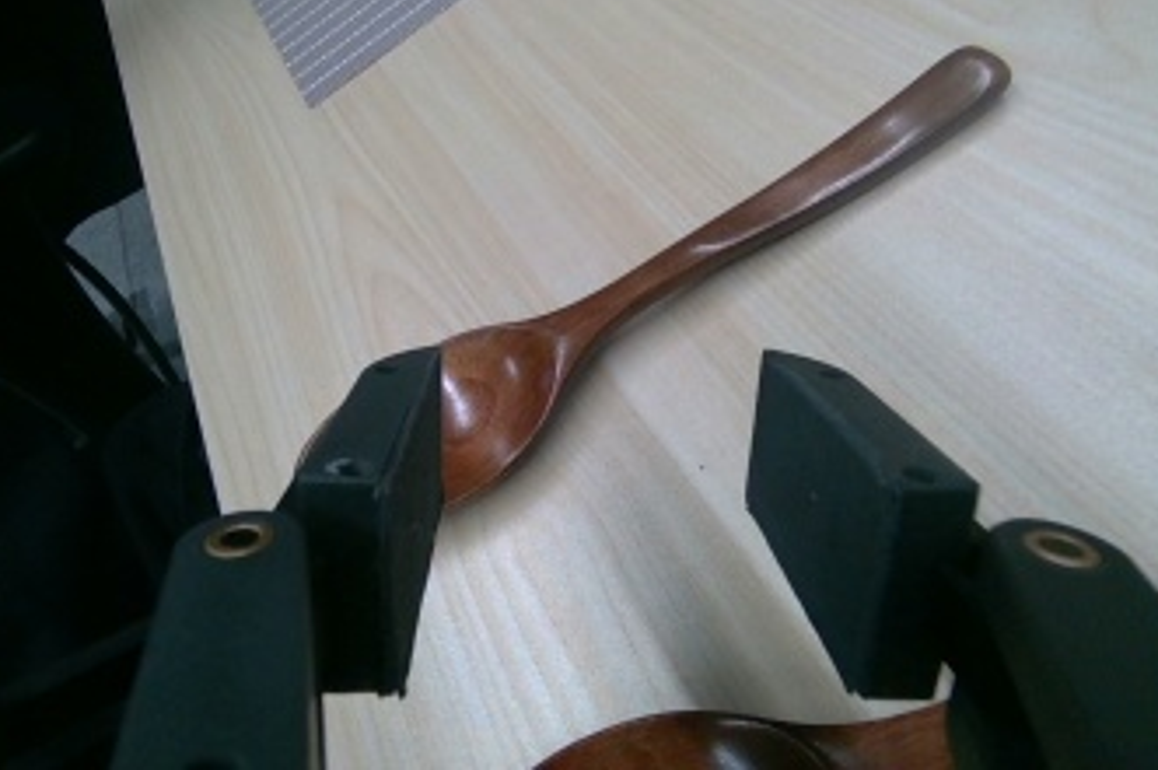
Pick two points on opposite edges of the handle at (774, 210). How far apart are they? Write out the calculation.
Real size ≈ 11.2 cm
Edge pixels: (576, 341), (1002, 60)
Size in the image = √((1002 − 576)² + (341 − 60)²) = 510 px
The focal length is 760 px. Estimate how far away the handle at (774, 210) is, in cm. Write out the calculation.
Distance = focal length × real size ÷ size in the image = 760 × 11.2 ÷ 510 = 16.7 cm
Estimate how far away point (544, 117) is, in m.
0.230
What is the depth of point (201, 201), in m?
0.287
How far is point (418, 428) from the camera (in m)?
0.087
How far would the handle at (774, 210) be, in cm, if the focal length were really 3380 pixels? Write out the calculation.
Distance = focal length × real size ÷ size in the image = 3380 × 11.2 ÷ 510 = 74.2 cm
